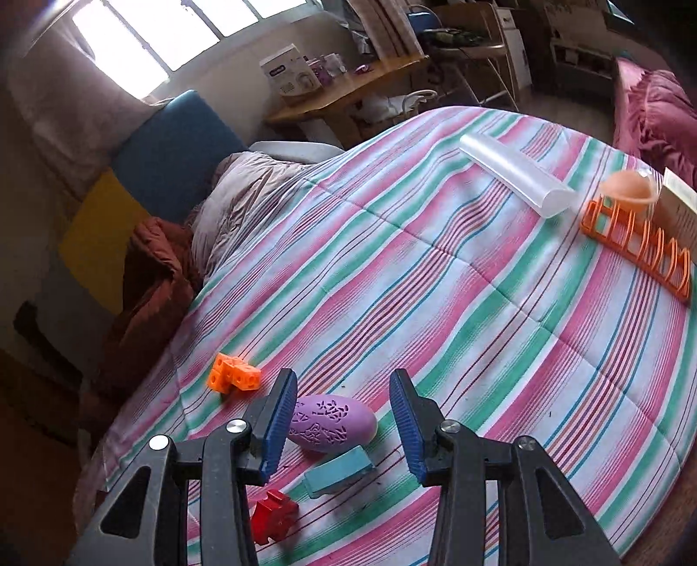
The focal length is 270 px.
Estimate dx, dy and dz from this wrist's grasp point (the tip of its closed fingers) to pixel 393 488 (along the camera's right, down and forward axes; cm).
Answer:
(3.4, 8.8, 1.8)

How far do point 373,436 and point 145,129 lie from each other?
99.2cm

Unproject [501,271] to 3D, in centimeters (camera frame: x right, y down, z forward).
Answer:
(12.9, -2.6, 18.9)

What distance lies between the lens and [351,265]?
0.27 metres

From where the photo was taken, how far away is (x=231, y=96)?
31.78 inches

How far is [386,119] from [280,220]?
628 mm

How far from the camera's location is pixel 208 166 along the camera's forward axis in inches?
27.54

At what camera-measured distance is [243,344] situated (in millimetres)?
286

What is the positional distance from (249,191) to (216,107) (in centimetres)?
75.9

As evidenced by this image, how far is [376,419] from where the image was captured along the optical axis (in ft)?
0.55

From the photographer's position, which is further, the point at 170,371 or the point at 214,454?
the point at 170,371

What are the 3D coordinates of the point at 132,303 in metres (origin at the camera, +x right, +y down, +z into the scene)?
(-0.463, -0.001, 0.459)

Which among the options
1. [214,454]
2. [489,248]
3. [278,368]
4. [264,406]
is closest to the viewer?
[214,454]

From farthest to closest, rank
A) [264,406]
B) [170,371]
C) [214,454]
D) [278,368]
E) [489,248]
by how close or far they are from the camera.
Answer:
[170,371] > [278,368] > [489,248] > [264,406] > [214,454]

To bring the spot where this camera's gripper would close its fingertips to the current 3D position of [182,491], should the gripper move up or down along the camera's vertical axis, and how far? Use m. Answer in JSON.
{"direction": "down", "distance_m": 0.023}

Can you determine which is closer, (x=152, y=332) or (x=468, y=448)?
(x=468, y=448)

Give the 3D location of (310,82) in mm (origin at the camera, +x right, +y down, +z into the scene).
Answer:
(-117, -814, 730)

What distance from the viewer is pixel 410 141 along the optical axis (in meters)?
0.34

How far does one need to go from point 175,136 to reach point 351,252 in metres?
0.79

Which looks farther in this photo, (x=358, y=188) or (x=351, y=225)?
(x=358, y=188)

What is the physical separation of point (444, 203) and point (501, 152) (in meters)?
0.09

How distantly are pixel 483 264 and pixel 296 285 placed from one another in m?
0.19

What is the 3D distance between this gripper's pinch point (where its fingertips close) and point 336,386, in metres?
0.09

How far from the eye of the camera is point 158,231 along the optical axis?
0.40 m

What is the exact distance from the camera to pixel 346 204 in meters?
0.33

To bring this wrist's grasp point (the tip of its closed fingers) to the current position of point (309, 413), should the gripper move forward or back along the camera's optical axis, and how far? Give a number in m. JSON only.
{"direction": "forward", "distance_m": 0.050}

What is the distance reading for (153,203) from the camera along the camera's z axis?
65.4 centimetres
